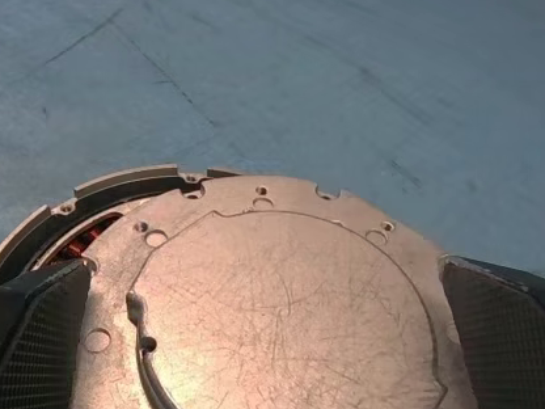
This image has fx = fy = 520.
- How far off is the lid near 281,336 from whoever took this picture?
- Its depth is about 91 mm.
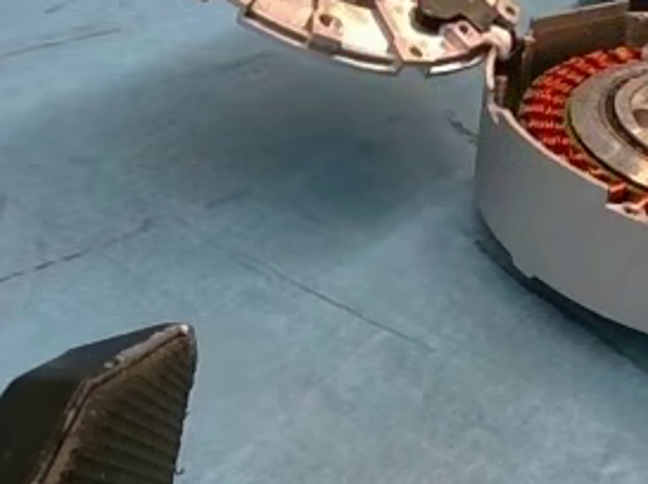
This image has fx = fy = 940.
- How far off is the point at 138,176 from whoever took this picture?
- Its depth is about 201 mm.
